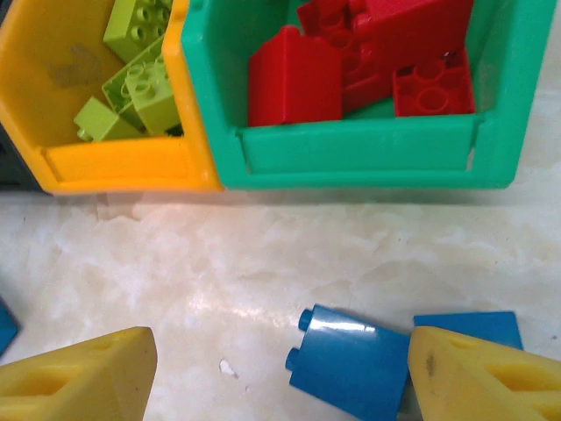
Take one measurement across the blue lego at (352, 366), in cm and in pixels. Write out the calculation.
True size ≈ 3.8 cm
Endpoints: (300, 347), (404, 385)
Apparent size = sqrt((404 - 300)^2 + (385 - 347)^2) = 111 px
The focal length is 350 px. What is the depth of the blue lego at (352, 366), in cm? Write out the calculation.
Depth = focal length * true size / apparent size = 350 * 3.8 / 111 = 12.0 cm
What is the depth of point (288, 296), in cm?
17.0
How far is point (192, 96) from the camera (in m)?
0.143
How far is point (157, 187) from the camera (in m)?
0.178
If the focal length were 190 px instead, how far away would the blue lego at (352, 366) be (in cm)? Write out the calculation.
Depth = focal length * true size / apparent size = 190 * 3.8 / 111 = 6.5 cm
